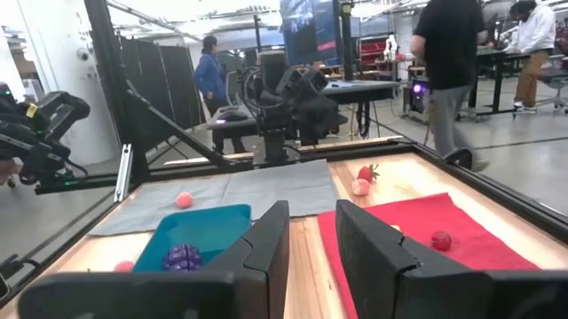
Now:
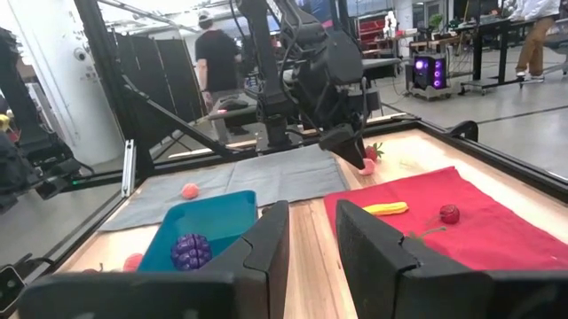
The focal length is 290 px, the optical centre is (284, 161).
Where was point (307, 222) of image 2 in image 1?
[300, 239]
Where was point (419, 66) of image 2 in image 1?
[417, 89]
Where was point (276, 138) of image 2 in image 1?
[273, 153]
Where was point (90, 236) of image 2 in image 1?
[80, 239]
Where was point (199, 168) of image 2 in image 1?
[194, 177]
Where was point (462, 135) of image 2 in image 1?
[457, 162]
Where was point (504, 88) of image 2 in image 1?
[498, 117]
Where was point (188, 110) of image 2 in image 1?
[186, 116]
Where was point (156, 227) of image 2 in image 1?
[148, 235]
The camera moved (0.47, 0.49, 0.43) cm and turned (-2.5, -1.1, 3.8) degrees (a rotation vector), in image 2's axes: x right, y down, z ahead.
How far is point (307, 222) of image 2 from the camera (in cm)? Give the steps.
Match in image 1: (300, 239)
Lens distortion: small
With the camera's turn undone = (300, 239) rotated by (2.5, 1.1, -3.8) degrees = (310, 224)
Disparity in x = 310 - 307 = 3 px, too small to triangulate
Depth by eye ≈ 43.1 cm
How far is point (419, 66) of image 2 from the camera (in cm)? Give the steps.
Match in image 1: (417, 89)
Lens distortion: small
With the camera's turn undone = (417, 89) rotated by (2.5, 1.1, -3.8) degrees = (420, 66)
Disparity in x = 420 - 419 = 1 px, too small to triangulate
Depth by eye ≈ 427.5 cm
